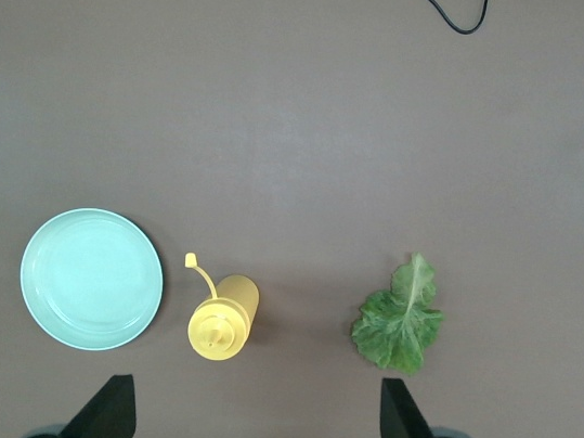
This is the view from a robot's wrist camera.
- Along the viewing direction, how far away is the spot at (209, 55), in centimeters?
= 58.0
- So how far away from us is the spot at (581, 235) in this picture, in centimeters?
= 58.4
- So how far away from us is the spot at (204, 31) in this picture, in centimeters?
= 57.8
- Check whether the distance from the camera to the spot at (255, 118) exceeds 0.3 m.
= yes
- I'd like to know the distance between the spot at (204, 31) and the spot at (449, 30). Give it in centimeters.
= 33.2
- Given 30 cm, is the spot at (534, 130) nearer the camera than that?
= no
